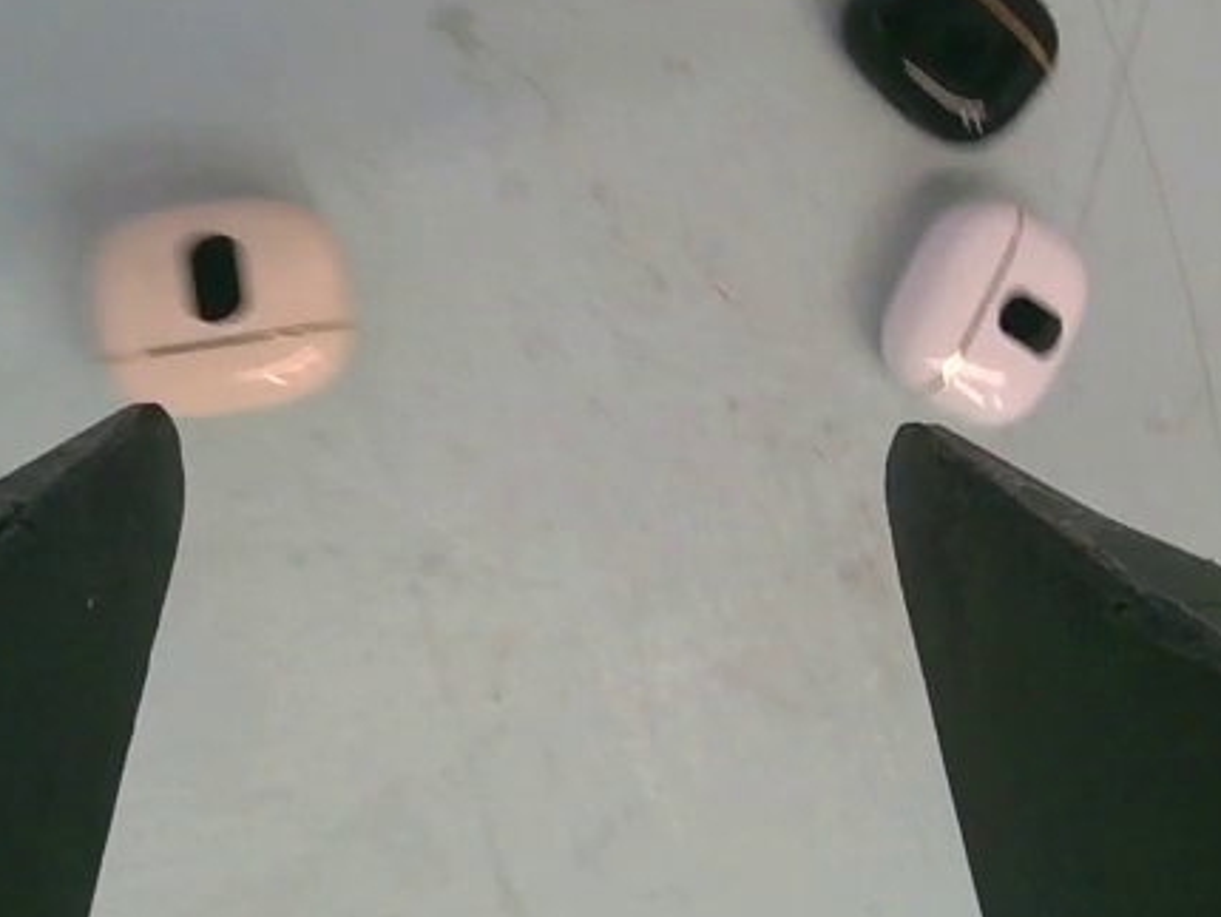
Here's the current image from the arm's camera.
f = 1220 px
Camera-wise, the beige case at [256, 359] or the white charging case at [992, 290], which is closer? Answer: beige case
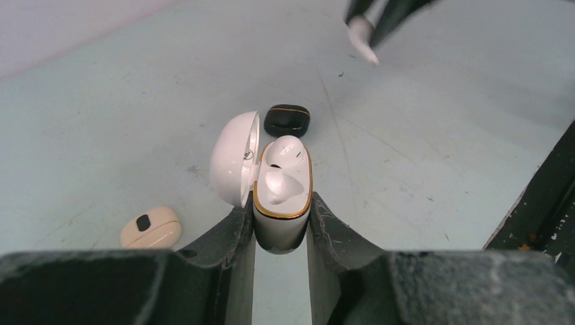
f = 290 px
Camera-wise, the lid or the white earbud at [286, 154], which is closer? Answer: lid
